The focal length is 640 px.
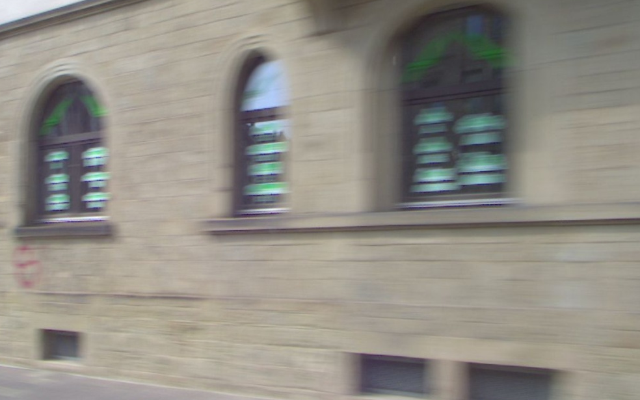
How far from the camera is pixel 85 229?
766 centimetres

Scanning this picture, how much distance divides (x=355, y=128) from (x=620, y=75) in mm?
2209

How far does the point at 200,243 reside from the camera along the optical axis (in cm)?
705

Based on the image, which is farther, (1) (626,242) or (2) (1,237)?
(2) (1,237)

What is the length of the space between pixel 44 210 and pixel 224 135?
3.35 metres

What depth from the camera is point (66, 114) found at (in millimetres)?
10202

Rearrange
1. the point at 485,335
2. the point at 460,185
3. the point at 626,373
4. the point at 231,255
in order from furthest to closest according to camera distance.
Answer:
the point at 460,185 → the point at 231,255 → the point at 485,335 → the point at 626,373

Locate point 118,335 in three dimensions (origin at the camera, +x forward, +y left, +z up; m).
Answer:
(7.39, 2.44, -1.57)

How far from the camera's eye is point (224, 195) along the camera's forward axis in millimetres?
6987

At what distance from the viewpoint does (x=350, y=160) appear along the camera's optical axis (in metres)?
6.45

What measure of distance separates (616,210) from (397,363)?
224 cm

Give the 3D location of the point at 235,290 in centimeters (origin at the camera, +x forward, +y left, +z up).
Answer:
(684, 92, -94)

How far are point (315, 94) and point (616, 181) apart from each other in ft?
9.13

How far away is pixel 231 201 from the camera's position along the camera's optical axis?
277 inches

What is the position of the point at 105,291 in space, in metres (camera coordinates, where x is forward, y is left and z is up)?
(7.56, 2.65, -1.09)

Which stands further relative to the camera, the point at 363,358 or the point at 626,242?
the point at 363,358

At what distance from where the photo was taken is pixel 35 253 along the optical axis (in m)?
8.08

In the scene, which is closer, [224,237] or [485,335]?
[485,335]

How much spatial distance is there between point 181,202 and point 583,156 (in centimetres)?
402

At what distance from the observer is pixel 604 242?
5564 millimetres

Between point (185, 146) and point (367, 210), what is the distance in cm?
228

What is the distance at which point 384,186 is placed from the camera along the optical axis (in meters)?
6.45

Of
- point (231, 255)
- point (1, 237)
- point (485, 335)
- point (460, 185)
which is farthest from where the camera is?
point (460, 185)
